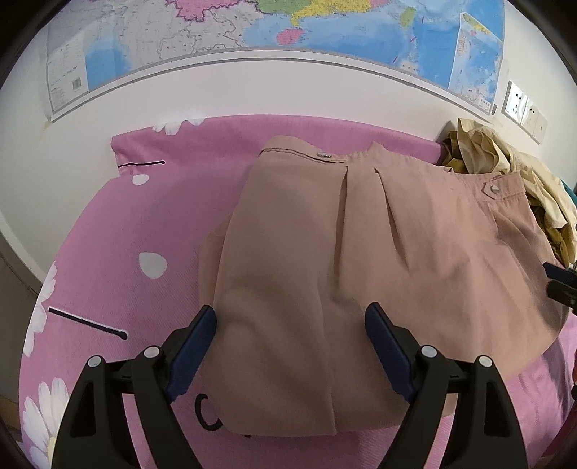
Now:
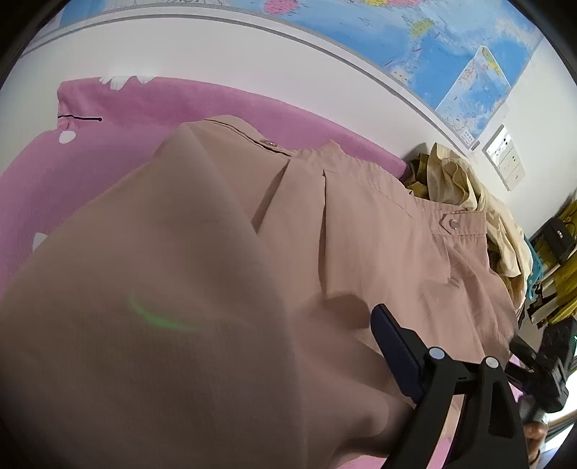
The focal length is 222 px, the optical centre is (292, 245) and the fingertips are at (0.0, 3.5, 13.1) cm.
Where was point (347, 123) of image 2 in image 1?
[378, 122]
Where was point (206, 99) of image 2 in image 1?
[256, 128]
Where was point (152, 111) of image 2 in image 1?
[210, 147]
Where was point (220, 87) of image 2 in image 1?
[266, 116]
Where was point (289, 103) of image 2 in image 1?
[327, 117]
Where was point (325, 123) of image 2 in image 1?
[361, 126]
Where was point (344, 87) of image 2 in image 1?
[366, 92]
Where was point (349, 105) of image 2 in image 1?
[376, 106]
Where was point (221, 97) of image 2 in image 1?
[269, 124]
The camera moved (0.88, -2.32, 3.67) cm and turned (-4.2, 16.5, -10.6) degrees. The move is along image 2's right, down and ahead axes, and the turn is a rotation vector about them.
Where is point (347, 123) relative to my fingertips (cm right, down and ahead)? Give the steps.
Match in image 1: (378, 122)
Lens distortion: too large to triangulate
Depth by eye ~ 26.8 cm
Right of the camera ~ 7.5 cm
Down from the camera ~ -16.9 cm
From the fingertips = (right, down, depth) - fingertips = (7.5, -16.9, 26.8) - (0.0, 3.5, 13.1) = (7.5, -20.4, 13.7) cm
Would the fingertips close on that exact spot? no
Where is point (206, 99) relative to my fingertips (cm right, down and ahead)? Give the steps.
Match in image 1: (256, 128)
Lens distortion: too large to triangulate
Depth by eye ~ 20.3 cm
Right of the camera ~ -10.1 cm
Down from the camera ~ -17.0 cm
From the fingertips = (right, down, depth) - fingertips = (-10.1, -17.0, 20.3) - (0.0, 3.5, 13.1) = (-10.1, -20.5, 7.2) cm
Would the fingertips close on that exact spot? no
